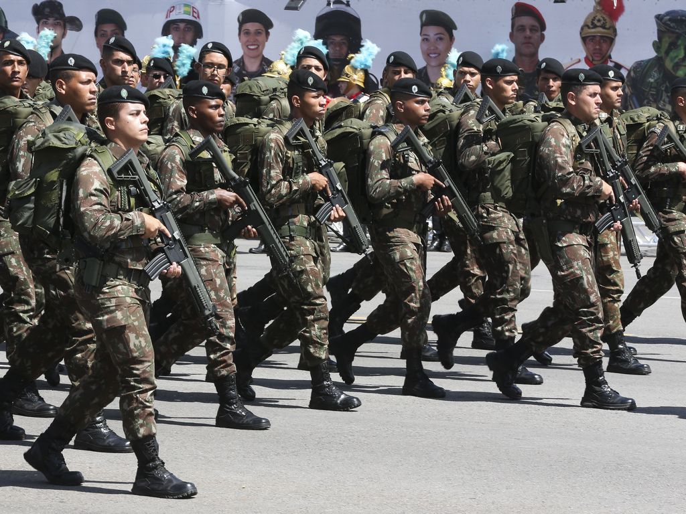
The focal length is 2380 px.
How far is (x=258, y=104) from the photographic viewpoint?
1978 centimetres

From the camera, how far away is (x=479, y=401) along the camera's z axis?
15437 mm

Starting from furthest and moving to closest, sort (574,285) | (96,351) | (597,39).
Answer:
(597,39)
(574,285)
(96,351)

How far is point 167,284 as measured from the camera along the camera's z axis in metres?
15.6

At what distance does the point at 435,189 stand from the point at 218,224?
10.4 feet

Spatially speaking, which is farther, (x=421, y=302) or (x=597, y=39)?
(x=597, y=39)

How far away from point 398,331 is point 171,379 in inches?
242

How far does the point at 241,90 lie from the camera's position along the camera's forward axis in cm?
1998

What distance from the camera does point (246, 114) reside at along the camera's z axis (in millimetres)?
19937

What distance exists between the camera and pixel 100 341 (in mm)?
10641

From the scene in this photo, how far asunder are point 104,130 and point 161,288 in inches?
581

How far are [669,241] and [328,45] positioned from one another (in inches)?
869

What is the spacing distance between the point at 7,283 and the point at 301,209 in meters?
1.89

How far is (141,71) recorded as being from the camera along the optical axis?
80.7 ft

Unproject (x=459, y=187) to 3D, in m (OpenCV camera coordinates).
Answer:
(0.87, -0.52, 17.81)

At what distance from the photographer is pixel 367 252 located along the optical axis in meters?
16.4

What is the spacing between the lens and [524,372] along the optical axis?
1684 centimetres

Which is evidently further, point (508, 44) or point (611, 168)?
point (508, 44)

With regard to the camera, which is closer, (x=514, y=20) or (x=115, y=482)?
(x=115, y=482)

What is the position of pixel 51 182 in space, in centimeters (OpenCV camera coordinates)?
(-130, -33, 1064)

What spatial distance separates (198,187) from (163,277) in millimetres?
1710

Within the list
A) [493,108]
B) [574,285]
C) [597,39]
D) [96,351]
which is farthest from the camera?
[597,39]

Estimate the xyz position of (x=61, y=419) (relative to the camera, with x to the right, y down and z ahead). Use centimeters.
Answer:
(-128, 74, 1082)
